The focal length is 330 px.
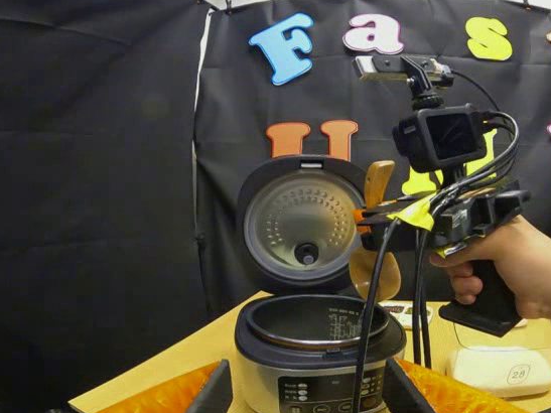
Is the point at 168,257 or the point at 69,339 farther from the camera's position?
the point at 168,257

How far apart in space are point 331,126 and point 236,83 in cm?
41.9

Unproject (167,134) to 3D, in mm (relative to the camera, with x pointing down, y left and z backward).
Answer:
(-284, 378, -1050)

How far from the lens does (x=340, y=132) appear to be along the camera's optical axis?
1.019m

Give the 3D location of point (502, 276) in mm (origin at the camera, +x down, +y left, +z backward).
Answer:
(57, -165, -188)

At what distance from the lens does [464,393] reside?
86mm

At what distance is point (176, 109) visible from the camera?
1.075 meters

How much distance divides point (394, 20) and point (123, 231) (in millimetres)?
1250

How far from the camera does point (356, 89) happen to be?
1011mm

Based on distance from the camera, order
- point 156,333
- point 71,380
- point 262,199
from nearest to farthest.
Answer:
point 262,199 < point 71,380 < point 156,333

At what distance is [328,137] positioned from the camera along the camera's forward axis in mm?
1032

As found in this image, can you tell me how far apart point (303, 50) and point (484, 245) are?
1.116m

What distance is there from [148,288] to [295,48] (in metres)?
1.089

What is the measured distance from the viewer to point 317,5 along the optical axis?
104.9 cm

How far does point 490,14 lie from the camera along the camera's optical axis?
80.1 cm

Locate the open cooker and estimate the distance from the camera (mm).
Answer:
(318, 343), 317 mm

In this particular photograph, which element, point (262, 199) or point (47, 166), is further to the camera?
point (47, 166)

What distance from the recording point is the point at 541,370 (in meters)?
0.272
